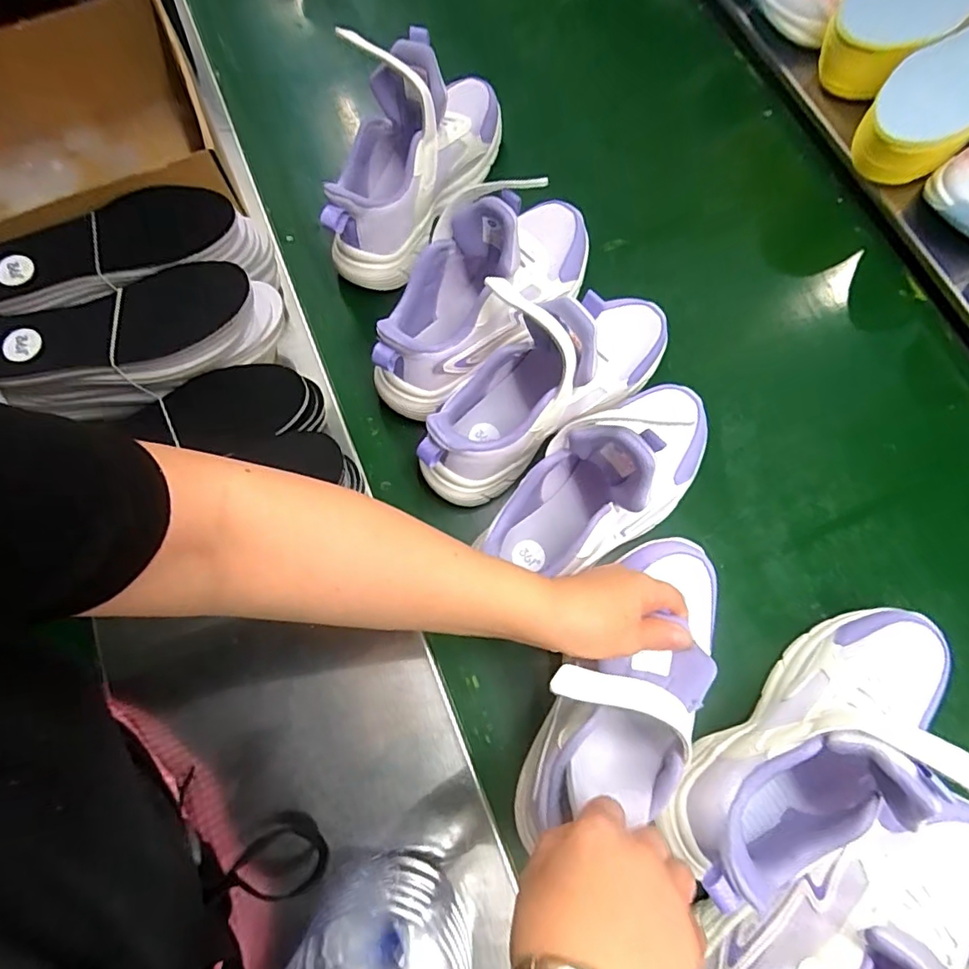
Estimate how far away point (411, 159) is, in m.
0.469
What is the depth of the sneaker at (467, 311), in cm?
47.0
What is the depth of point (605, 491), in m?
0.380
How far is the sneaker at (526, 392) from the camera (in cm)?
44.9
